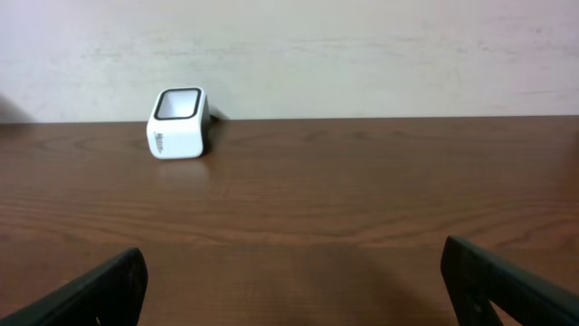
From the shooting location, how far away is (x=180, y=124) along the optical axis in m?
0.465

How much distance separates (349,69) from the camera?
0.548 metres

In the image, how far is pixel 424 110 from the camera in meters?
0.579

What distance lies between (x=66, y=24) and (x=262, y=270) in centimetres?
59.2

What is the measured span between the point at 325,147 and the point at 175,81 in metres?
0.332

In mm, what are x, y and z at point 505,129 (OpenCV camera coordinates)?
(396, -59, 527)

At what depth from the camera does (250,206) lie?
0.378 meters

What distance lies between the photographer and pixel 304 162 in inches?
18.22

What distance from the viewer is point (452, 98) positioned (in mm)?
563

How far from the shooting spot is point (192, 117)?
472mm

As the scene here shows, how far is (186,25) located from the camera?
53.0cm

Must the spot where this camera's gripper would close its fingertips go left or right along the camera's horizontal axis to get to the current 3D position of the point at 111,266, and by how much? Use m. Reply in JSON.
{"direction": "left", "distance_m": 0.047}

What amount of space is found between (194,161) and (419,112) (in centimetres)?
43.8

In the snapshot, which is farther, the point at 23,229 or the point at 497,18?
the point at 497,18

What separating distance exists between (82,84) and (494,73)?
81.0 cm

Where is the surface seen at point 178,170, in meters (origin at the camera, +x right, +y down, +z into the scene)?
(-0.170, 0.014, 0.460)

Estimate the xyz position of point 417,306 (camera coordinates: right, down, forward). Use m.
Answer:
(0.113, 0.125, 0.252)

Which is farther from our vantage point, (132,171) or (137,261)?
(132,171)

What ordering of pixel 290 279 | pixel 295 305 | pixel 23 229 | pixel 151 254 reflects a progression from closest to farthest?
pixel 295 305
pixel 290 279
pixel 151 254
pixel 23 229

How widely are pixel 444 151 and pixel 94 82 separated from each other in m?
0.682

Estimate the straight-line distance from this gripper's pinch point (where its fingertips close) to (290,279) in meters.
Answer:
0.202

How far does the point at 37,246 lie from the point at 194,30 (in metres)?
0.409

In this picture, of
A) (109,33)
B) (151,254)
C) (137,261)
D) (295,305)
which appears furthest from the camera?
(109,33)

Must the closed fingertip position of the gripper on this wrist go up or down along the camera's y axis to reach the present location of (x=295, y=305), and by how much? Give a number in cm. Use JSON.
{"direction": "down", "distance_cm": 9.2}

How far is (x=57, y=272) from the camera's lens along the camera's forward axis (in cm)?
30.2

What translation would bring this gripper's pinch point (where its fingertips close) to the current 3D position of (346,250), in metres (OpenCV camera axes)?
(0.063, 0.058, 0.214)

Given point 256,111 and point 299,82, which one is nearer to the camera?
point 299,82
